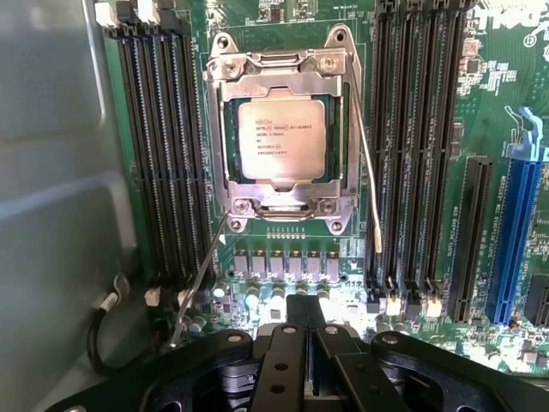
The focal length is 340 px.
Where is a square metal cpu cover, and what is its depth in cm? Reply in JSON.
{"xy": [280, 132], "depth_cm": 16.5}
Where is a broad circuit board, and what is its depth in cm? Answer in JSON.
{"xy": [456, 278], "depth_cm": 18.0}
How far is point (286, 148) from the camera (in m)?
0.167
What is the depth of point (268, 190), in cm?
17.6
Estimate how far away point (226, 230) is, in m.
0.194
